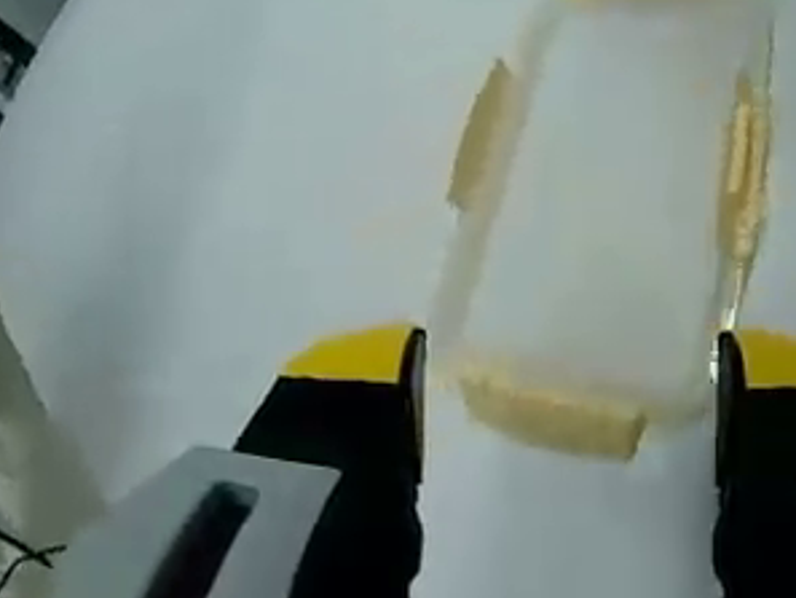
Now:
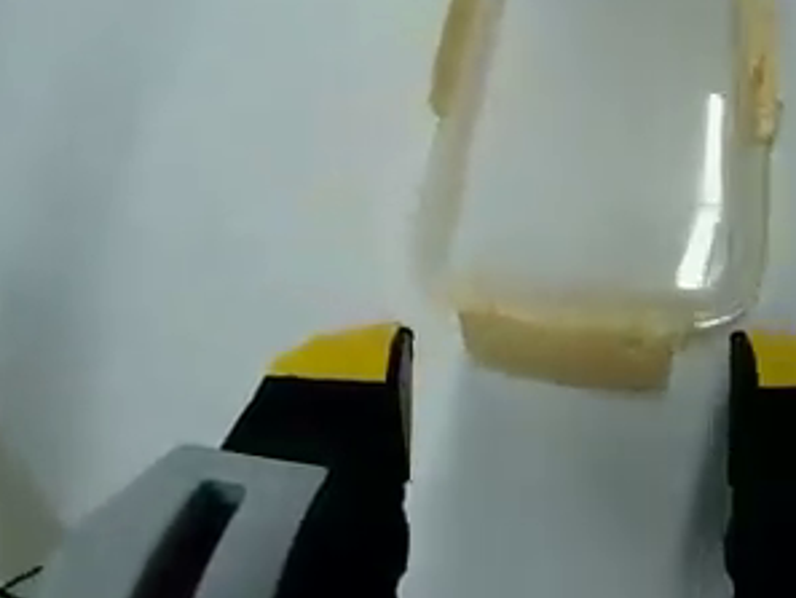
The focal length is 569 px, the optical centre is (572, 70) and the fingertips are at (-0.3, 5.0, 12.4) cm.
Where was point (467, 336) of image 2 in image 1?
[469, 402]
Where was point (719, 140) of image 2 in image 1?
[703, 254]
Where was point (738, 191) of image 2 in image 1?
[714, 305]
